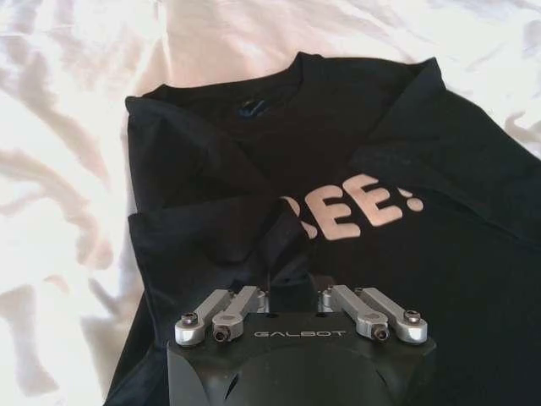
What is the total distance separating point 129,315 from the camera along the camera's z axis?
0.23 meters

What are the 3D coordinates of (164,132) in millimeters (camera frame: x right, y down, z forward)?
(-105, -74, 327)

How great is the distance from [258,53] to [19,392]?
0.43 meters

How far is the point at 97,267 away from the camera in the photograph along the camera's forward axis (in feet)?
0.82

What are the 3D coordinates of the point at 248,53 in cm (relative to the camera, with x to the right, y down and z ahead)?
(-3.3, -21.1, 45.6)

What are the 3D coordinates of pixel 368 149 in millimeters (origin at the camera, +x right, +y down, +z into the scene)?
(94, -56, 322)

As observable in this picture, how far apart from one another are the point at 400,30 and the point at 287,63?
0.20 metres

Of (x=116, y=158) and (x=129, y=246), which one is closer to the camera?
(x=129, y=246)

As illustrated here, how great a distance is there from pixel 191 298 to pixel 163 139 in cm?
16.6

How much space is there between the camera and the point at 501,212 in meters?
0.27

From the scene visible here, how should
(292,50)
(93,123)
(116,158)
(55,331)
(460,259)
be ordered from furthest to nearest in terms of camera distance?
(292,50)
(93,123)
(116,158)
(460,259)
(55,331)

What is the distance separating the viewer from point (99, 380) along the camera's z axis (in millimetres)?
203

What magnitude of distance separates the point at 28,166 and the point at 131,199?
0.404 ft

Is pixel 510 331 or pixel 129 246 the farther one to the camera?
pixel 129 246

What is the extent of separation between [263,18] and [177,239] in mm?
432

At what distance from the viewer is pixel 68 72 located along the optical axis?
0.44 meters

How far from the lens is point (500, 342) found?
21.7 cm

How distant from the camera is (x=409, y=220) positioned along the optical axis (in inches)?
10.78

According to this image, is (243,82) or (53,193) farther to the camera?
(243,82)

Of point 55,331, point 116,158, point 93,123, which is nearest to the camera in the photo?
point 55,331

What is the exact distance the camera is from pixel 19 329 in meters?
0.22

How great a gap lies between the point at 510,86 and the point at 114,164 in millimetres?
468

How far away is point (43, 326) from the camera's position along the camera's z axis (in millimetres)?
221
